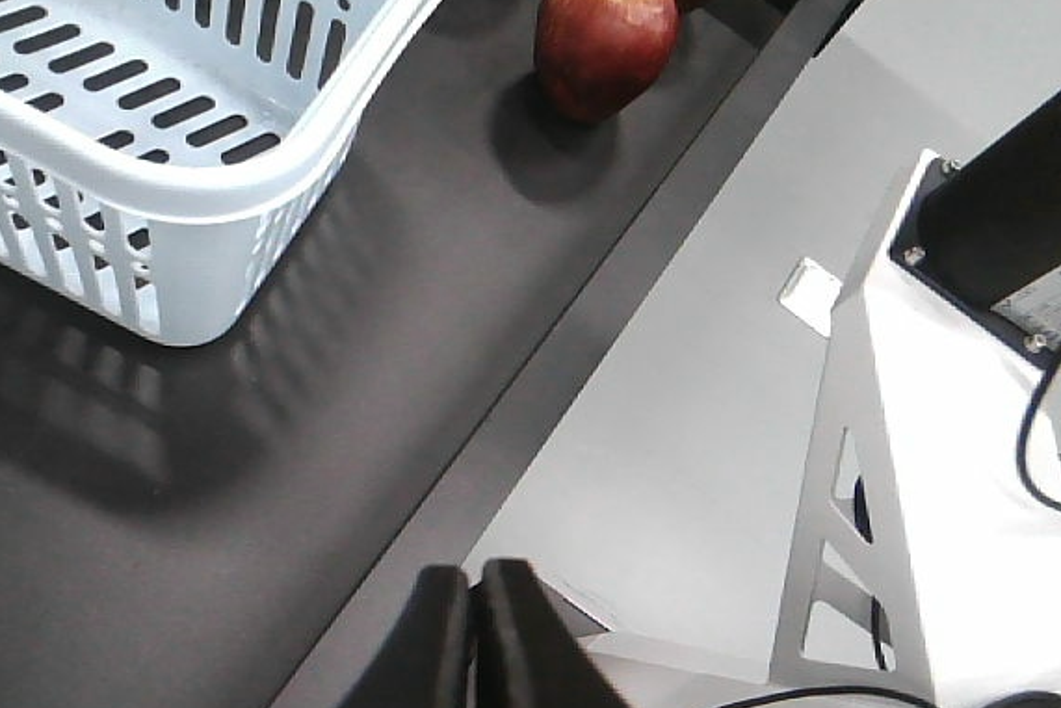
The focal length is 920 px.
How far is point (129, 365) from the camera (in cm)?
39.1
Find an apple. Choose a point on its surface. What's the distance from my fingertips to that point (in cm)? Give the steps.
Where the fingertips would meet: at (480, 629), depth: about 12.0 cm
Apple: at (602, 39), depth: about 46.6 cm
Forward = object depth - fingertip depth = 46.6 - 12.0 = 34.6 cm
Right of the fingertips: about 6.2 cm
Down from the fingertips: about -21.0 cm
Distance = sqrt(forward^2 + right^2 + down^2) = sqrt(34.6^2 + 6.2^2 + (-21.0)^2) = 40.9 cm
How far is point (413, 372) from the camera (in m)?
0.428
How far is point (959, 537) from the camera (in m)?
0.382
